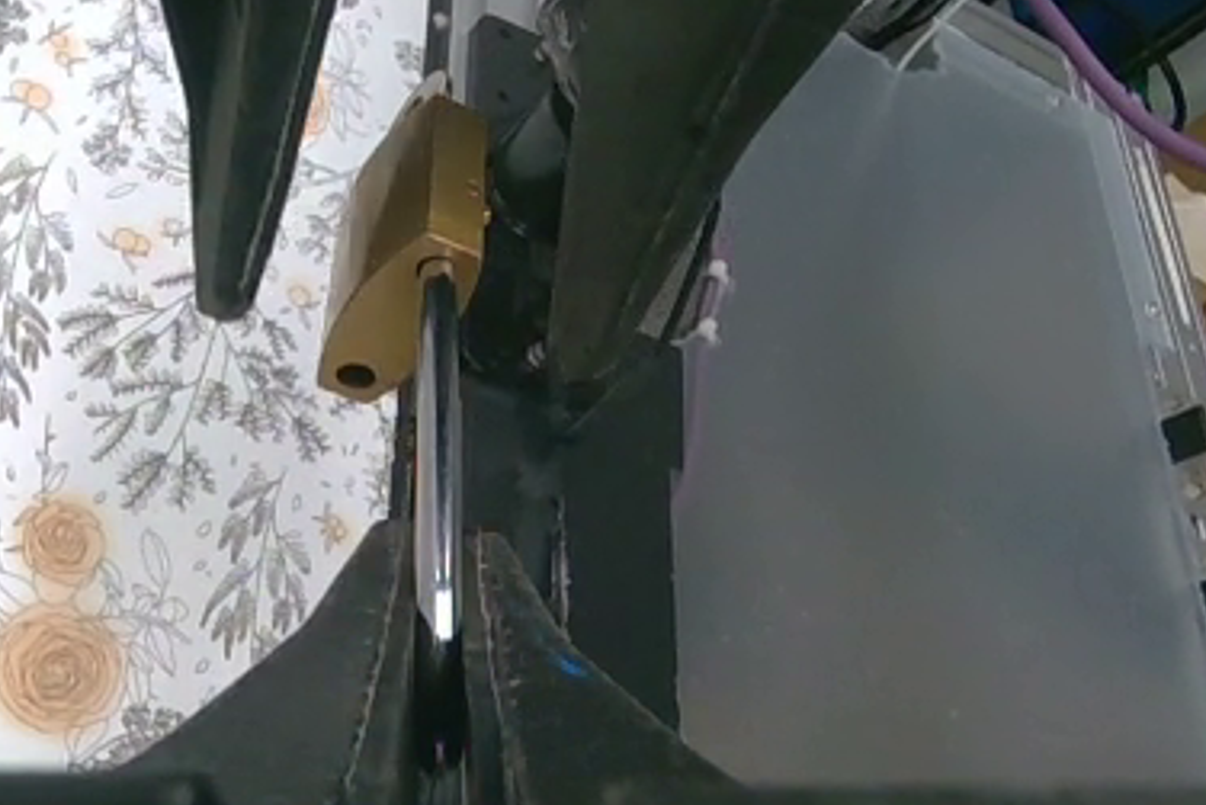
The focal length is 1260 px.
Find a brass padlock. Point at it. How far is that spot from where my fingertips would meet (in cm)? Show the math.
Where the fingertips would meet: pixel (441, 555), depth ≈ 14.9 cm
Brass padlock: pixel (418, 197), depth ≈ 14.4 cm
Ahead = object depth - fingertip depth = 14.4 - 14.9 = -0.5 cm
Right of the fingertips ≈ -0.3 cm
Down from the fingertips ≈ -4.1 cm
Straight-line distance = sqrt(ahead^2 + right^2 + down^2) = sqrt((-0.5)^2 + (-0.3)^2 + (-4.1)^2) = 4.1 cm
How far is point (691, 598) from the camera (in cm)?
52.5
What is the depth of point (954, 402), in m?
0.674
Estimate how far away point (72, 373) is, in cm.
43.2
